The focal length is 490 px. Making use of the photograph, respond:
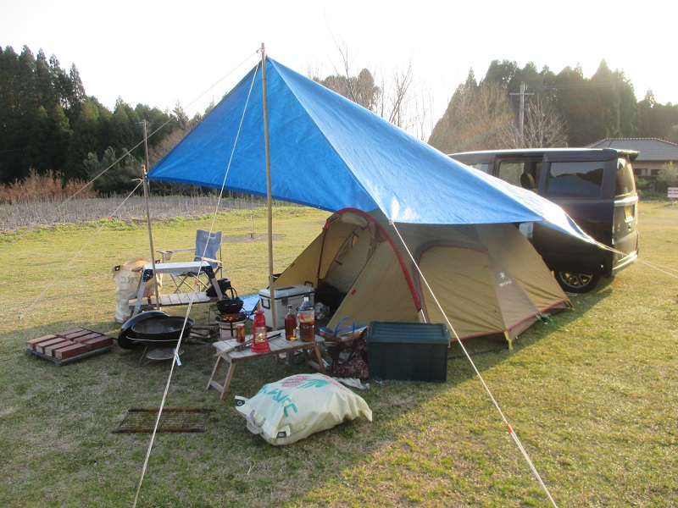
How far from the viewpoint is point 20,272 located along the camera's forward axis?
28.7 feet

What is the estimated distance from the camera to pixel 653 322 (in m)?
5.23

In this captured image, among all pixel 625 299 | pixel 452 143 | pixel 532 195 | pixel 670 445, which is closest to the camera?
pixel 670 445

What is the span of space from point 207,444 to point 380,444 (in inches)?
42.1

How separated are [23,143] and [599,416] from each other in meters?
35.7

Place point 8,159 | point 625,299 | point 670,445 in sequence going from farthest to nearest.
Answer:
point 8,159 > point 625,299 > point 670,445

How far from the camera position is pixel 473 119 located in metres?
20.4

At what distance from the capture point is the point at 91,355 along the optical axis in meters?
4.54

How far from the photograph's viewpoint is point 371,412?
3.30 metres

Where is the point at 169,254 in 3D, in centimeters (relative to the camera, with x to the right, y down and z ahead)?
(-240, 1, 695)

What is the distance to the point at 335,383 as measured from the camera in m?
3.30

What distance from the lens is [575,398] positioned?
11.7 ft

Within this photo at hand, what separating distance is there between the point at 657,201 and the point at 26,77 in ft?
126

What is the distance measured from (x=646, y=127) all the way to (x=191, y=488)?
155ft

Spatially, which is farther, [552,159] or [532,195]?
[552,159]

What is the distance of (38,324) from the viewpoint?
5.57m

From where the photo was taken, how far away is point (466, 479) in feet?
8.68

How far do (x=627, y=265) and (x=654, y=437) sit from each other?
3966mm

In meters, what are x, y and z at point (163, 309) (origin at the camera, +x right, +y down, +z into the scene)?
(-2.18, 0.69, 6.13)

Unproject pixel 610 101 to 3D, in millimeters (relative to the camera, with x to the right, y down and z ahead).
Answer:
(18503, -10421, 33469)

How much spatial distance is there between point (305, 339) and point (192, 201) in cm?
1618

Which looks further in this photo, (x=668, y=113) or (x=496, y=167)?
(x=668, y=113)

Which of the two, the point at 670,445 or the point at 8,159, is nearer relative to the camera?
the point at 670,445
